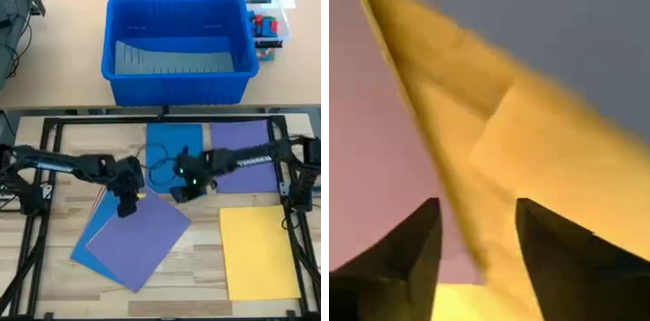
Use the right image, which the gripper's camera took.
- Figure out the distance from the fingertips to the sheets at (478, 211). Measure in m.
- 0.041m
